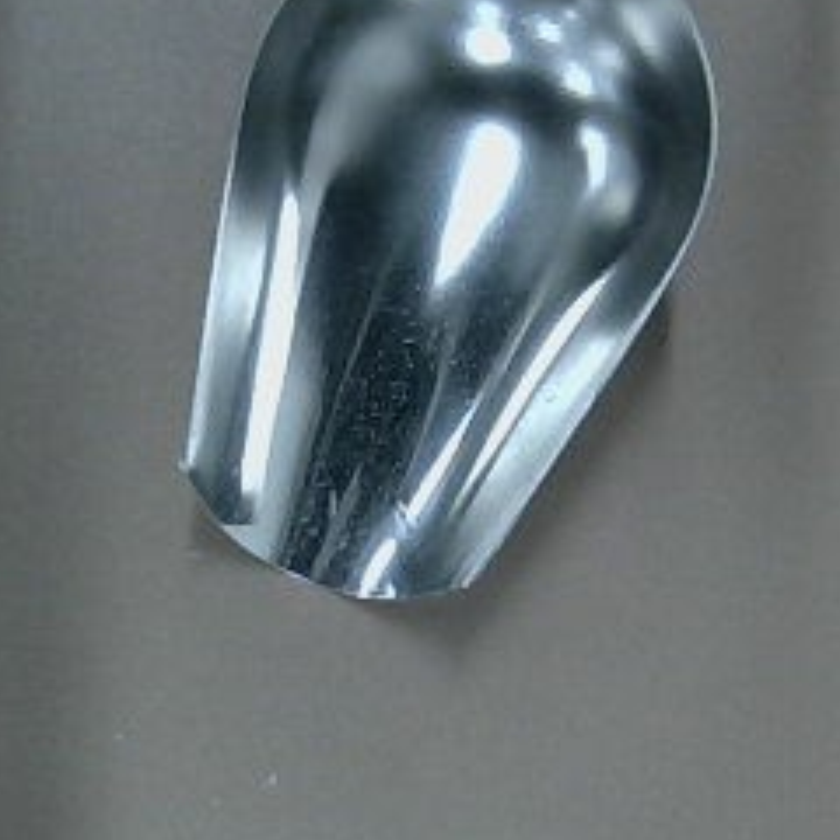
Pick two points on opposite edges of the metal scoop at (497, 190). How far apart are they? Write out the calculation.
Physical size ~ 9.8 cm
Edges: (240, 139), (689, 229)
Apparent size = sqrt((689 - 240)**2 + (229 - 139)**2) = 458 px
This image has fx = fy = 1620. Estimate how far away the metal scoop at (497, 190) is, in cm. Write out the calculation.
Distance = focal length * physical size / apparent size = 1620 * 9.8 / 458 = 34.7 cm
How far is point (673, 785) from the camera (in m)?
0.380
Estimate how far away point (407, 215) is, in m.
0.347
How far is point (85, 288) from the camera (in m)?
0.372
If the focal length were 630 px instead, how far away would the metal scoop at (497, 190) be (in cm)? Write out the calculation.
Distance = focal length * physical size / apparent size = 630 * 9.8 / 458 = 13.5 cm
